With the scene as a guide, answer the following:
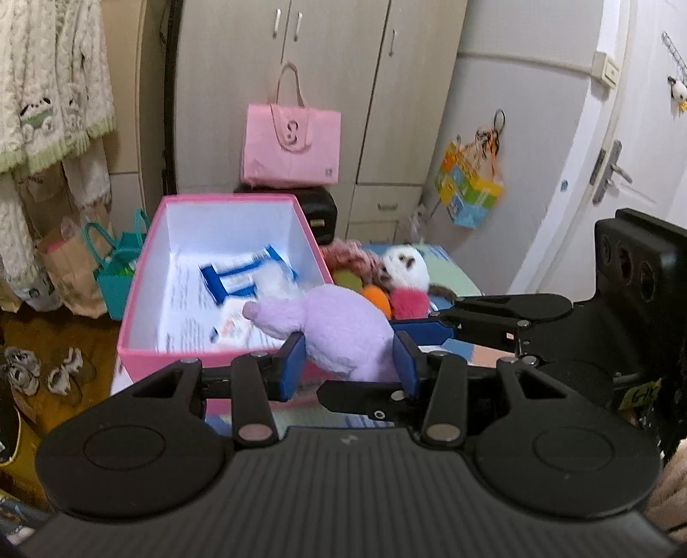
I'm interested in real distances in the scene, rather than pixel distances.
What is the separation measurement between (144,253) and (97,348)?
1060mm

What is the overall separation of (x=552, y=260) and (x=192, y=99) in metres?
1.309

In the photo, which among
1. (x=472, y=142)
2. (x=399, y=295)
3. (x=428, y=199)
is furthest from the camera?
(x=428, y=199)

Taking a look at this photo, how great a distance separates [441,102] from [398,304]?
109.0 centimetres

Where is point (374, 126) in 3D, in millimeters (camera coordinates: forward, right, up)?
(1153, 104, 533)

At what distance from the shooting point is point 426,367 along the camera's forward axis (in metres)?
0.111

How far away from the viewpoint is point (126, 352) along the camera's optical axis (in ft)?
0.656

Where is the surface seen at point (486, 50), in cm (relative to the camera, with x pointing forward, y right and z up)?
(94.2, 53.7, 82.7)

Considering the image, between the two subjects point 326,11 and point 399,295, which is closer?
point 399,295

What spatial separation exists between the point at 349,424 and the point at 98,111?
1.097m

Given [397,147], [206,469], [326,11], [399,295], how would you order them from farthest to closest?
[397,147], [326,11], [399,295], [206,469]

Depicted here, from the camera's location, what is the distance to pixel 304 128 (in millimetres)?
974

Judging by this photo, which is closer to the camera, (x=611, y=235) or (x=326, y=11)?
(x=611, y=235)

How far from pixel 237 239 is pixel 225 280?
0.084m

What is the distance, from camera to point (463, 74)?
1097 mm

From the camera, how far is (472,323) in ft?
0.601

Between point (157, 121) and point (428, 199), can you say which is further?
point (428, 199)

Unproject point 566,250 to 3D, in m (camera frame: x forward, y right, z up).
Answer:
(0.872, 0.718, 0.049)

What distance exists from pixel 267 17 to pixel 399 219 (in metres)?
1.033

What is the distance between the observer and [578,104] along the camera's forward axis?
62.8cm

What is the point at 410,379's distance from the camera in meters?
0.111

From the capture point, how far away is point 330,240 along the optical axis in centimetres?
109.6

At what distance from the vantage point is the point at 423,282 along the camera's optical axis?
18.86 inches
